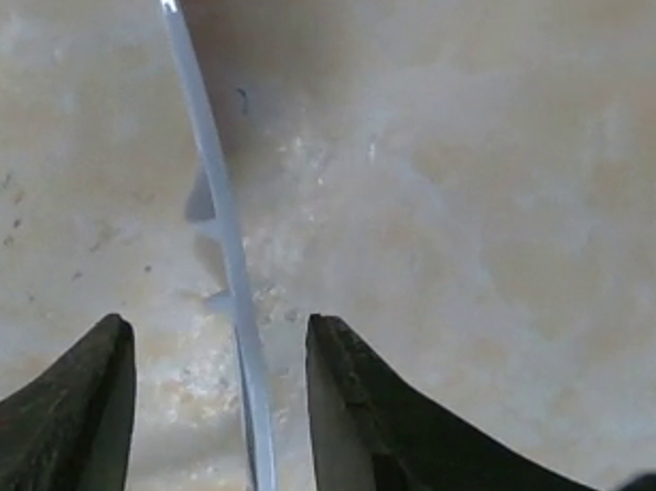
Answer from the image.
Any idea how far point [411, 432] is from point [580, 261] (inches)?
Answer: 6.0
Let me know the depth of point [56, 235]. Measure in inches.
Answer: 8.1
Give an estimate of the distance between point [114, 417] and point [56, 235]. Measure in inches.
Answer: 4.1
How far would I have to move to get from point [533, 389] to point [648, 464] in a straight line (inches)?
Answer: 1.9
Point [411, 432] and point [533, 389]: how much farther off is the second one (inches)?
Answer: 5.9
Along the viewing direction, how far away is point [413, 393] (inches)?
Answer: 4.2
Which one is more in the foreground, point [580, 261] or point [114, 417]?
Answer: point [114, 417]
